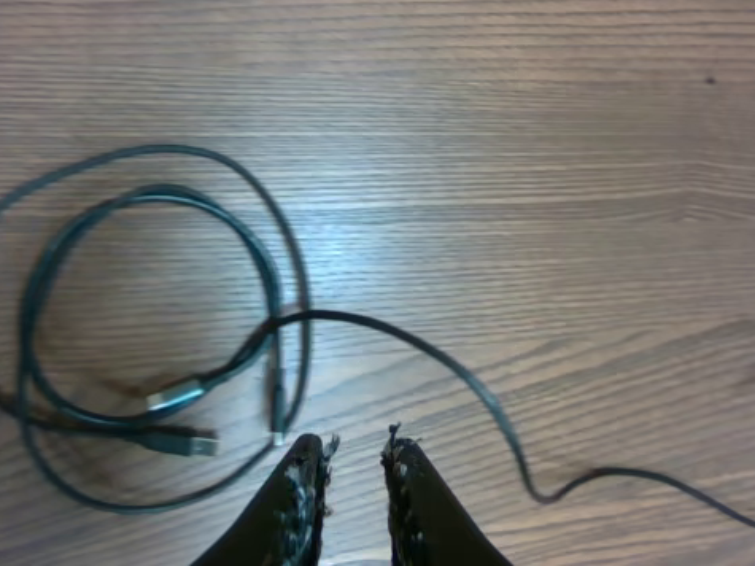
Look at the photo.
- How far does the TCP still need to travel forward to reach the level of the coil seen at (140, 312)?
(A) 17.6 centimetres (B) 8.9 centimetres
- A
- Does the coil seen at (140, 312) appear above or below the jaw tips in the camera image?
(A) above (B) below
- A
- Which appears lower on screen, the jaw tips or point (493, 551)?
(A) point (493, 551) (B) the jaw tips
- A
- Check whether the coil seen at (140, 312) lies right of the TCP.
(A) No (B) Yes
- A
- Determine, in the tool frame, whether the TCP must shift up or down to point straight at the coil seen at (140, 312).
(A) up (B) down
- B
